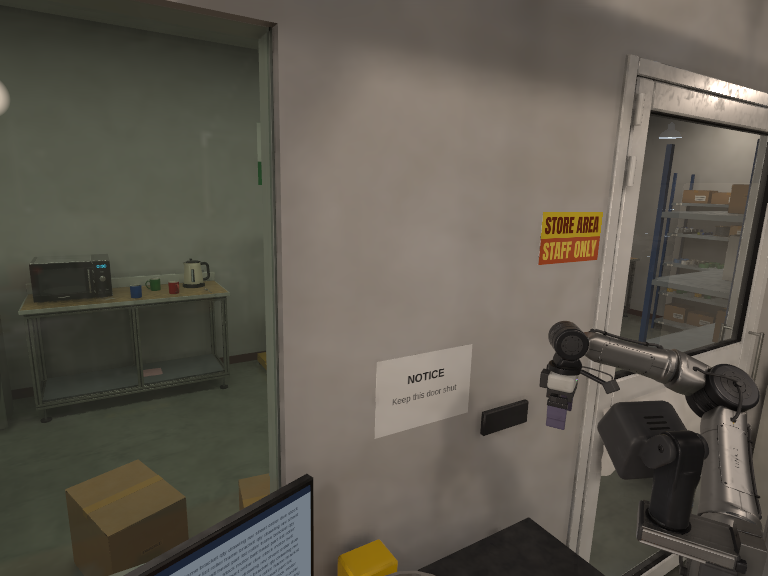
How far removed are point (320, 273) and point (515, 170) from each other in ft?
1.976

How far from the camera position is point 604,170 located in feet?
4.713

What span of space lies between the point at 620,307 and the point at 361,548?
1.109m

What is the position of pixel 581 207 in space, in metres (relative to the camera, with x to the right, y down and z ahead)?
(0.587, -0.239, 1.414)

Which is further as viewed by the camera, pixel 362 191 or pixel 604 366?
pixel 604 366

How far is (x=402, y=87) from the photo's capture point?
3.375 ft

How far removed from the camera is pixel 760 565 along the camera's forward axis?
0.536 metres

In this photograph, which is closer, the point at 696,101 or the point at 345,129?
the point at 345,129

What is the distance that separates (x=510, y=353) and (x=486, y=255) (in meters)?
0.316

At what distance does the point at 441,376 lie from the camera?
1.249 meters

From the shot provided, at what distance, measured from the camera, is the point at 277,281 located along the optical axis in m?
0.997

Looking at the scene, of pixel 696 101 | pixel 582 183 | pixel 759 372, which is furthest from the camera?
pixel 759 372

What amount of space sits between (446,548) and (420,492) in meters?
0.244

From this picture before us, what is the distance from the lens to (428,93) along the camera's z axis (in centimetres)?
106.5

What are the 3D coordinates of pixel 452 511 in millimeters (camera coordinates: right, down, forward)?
(198, 646, 1374)

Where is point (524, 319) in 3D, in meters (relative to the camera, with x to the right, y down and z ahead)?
(0.407, 0.091, 1.377)

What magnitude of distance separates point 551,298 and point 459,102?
646 millimetres

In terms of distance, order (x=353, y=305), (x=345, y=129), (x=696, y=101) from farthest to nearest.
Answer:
(x=696, y=101), (x=353, y=305), (x=345, y=129)

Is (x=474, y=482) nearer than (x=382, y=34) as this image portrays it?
No

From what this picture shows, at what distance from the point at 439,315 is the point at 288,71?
65.4cm

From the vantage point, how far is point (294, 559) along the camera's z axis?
0.963m

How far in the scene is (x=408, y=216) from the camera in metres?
1.100

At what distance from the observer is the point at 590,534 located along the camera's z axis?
1.775m
